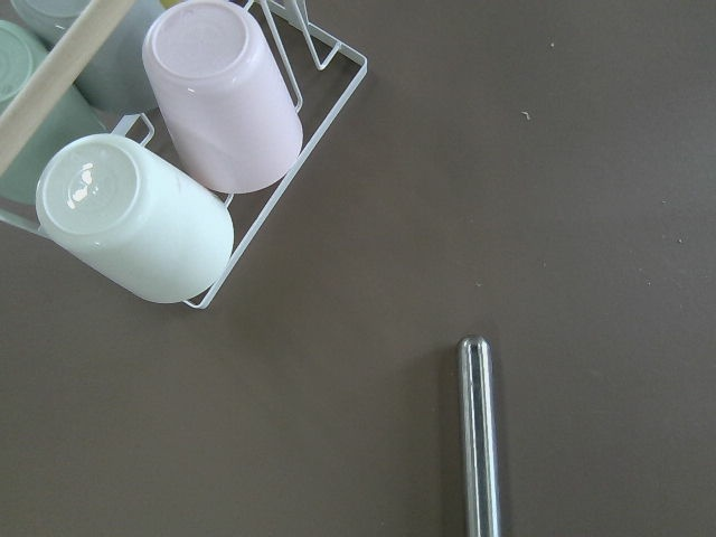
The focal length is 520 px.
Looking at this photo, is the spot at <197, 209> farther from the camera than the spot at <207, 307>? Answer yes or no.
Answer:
No
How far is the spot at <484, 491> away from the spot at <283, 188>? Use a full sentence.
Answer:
As the crow flies, the spot at <484, 491> to the spot at <283, 188> is 26.0 centimeters.
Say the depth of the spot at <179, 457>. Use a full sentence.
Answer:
The camera is separated from the spot at <179, 457> by 37.4 centimeters.
